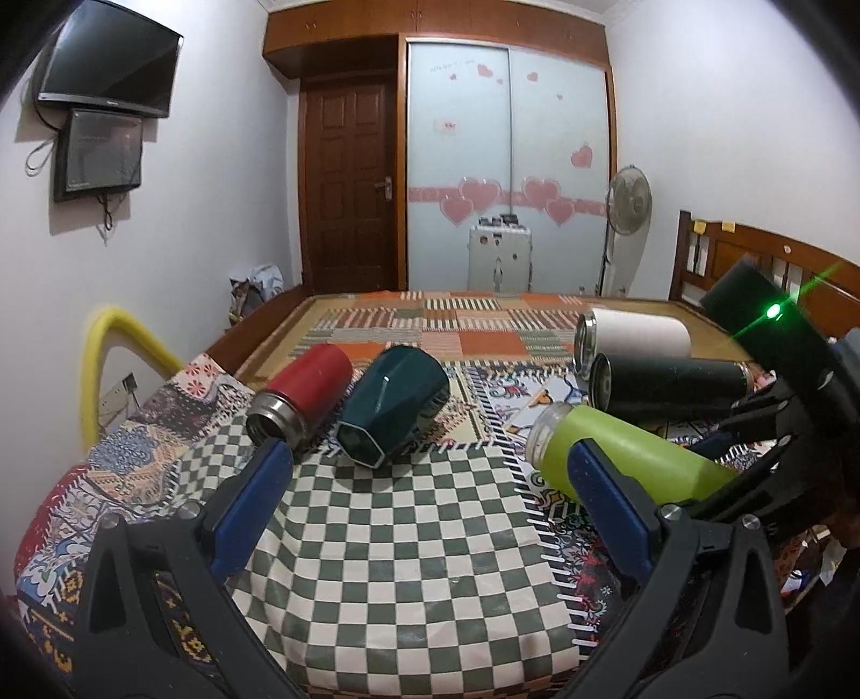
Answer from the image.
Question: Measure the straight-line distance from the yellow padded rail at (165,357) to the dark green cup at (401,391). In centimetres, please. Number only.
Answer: 133.0

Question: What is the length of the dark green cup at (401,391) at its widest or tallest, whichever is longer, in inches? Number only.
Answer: 4.0

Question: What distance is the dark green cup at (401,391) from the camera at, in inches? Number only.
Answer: 9.4

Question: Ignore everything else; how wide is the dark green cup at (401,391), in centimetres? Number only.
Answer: 6.3

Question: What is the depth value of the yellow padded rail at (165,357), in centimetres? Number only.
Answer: 103.3

